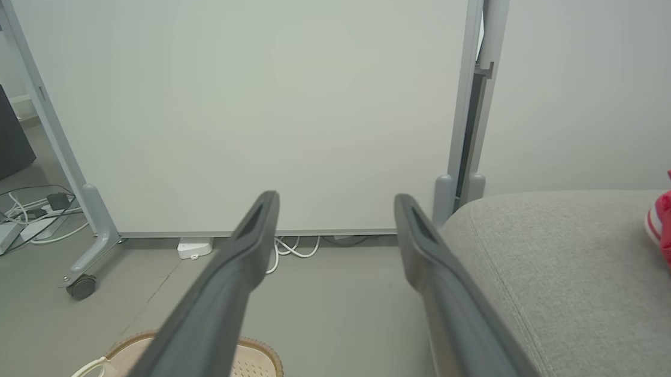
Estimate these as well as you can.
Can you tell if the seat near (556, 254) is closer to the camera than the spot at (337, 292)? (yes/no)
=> yes
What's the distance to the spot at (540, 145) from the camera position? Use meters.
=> 0.671
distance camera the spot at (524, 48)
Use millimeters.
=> 574
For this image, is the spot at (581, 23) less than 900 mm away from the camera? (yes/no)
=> yes
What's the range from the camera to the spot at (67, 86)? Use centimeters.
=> 66.7
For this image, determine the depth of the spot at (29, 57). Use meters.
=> 0.639
